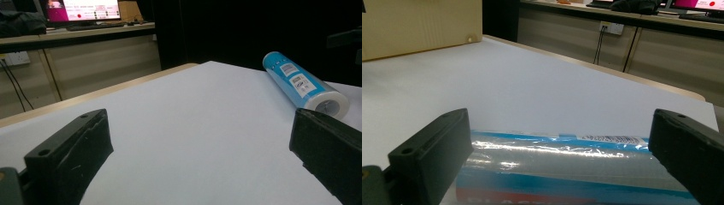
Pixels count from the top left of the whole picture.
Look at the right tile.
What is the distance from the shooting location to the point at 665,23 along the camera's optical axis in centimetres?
118.0

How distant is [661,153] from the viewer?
0.275 feet

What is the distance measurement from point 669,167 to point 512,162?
0.089 m

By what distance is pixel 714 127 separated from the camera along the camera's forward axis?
0.283 metres

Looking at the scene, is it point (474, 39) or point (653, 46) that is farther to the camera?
point (653, 46)

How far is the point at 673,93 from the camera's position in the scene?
14.79 inches

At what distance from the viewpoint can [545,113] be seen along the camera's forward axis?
28.5cm

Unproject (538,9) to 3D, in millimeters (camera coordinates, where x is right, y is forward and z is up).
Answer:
(-35, 1627, 821)

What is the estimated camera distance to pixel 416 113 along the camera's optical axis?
10.44 inches

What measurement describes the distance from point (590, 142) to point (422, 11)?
505mm

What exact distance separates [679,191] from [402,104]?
1.144ft

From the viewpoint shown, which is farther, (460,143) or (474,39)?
(474,39)

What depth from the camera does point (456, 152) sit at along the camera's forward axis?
75 mm

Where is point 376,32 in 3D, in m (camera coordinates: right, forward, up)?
(-0.353, 0.392, 0.149)

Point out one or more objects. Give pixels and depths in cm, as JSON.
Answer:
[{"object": "roll", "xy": [567, 164], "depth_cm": 12.7}]

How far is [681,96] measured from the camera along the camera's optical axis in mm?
366

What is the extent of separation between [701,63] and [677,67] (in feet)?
0.401

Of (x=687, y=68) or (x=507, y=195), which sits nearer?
(x=507, y=195)
